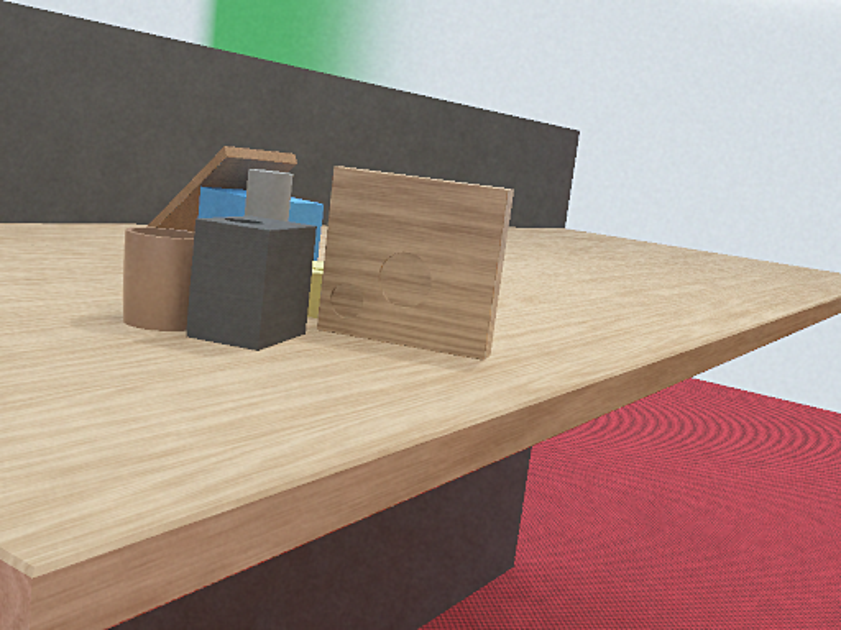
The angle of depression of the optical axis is 10°.
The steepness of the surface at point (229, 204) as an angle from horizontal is 89°.
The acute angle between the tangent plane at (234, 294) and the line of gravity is 0°.
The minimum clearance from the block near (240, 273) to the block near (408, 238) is 19 mm.
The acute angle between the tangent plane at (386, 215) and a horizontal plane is 90°.
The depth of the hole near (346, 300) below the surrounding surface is 3 mm.
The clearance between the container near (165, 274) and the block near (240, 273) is 6 mm.
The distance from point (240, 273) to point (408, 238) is 120 mm.
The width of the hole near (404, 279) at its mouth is 38 mm.
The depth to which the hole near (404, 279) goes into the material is 4 mm.
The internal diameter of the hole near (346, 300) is 25 mm.
